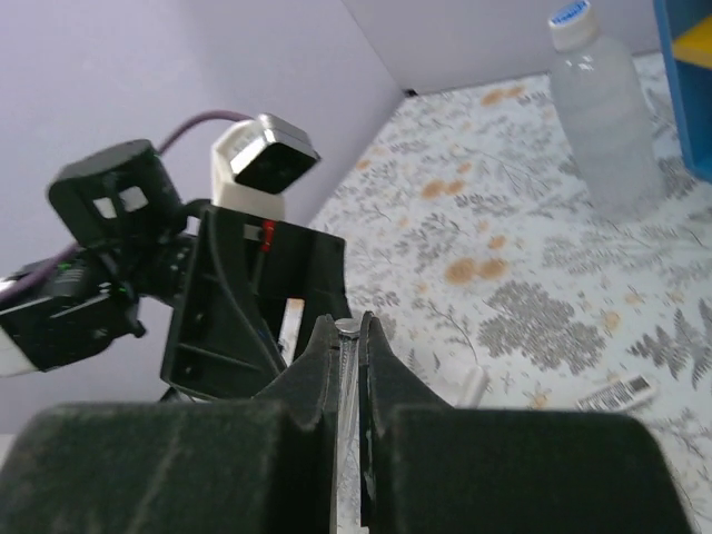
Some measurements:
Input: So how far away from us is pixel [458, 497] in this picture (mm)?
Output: 31
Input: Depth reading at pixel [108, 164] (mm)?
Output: 264
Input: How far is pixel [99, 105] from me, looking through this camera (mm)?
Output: 615
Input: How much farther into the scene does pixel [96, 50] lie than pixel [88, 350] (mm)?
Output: 301
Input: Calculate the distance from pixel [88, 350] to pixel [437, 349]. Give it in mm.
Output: 324
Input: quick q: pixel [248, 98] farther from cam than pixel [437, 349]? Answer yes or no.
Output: yes
